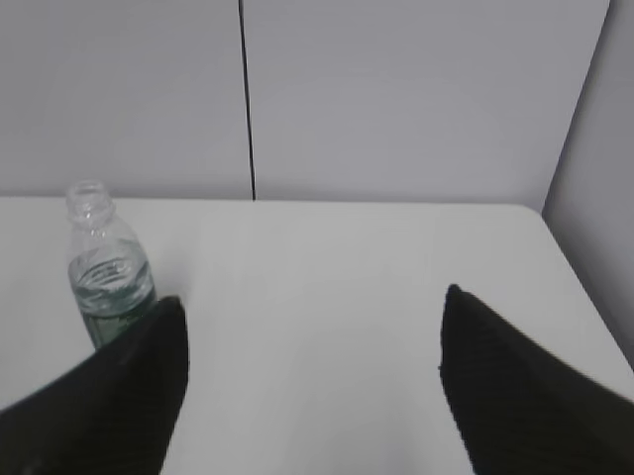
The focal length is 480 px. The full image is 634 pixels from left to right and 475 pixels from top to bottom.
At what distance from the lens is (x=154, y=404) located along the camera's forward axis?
0.10m

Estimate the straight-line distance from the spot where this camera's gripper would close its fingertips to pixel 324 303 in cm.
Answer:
38.9

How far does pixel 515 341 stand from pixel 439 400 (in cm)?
35.7

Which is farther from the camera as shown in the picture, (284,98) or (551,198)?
(551,198)

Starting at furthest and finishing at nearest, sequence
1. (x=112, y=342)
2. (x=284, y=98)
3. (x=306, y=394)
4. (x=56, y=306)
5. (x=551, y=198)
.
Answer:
(x=551, y=198) → (x=284, y=98) → (x=56, y=306) → (x=306, y=394) → (x=112, y=342)

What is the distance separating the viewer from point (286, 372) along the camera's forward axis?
0.44 m

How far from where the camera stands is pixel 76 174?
65.1 cm

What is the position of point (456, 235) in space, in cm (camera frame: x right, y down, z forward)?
(17.1, 1.9, 60.8)

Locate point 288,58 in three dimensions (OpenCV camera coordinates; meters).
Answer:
(-0.035, -0.185, 0.561)

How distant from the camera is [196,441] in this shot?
1.253 feet

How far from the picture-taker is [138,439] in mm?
90

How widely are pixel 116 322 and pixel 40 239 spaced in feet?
0.85

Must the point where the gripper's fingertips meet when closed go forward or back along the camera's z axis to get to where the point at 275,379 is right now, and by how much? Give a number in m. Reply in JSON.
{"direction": "forward", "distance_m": 0.308}

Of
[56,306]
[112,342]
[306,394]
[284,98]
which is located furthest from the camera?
[284,98]

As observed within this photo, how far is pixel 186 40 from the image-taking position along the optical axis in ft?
1.79

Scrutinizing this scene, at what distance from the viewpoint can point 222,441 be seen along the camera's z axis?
0.38 m

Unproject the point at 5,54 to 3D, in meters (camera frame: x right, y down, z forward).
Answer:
(-0.355, -0.187, 0.554)

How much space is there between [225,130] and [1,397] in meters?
0.36

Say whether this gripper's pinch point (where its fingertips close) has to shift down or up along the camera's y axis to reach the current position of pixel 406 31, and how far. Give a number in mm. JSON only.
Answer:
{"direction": "up", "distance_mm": 236}

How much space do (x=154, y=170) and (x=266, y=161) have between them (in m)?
0.15

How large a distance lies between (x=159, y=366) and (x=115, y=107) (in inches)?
22.24

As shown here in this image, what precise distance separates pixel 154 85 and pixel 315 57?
194mm

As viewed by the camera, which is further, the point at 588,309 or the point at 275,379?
the point at 588,309

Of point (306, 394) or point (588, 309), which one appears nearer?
point (306, 394)

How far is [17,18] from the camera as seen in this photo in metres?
0.53

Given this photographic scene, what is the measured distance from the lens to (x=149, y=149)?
0.63 m

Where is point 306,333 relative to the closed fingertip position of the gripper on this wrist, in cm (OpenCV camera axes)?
(-1.1, 8.6, 35.1)
